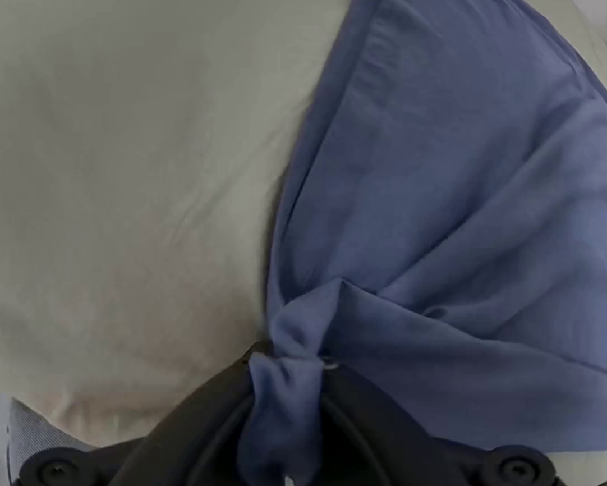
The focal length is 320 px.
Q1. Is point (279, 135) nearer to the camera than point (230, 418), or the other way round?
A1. point (230, 418)

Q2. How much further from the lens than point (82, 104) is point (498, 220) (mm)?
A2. 41

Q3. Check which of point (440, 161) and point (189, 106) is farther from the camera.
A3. point (440, 161)

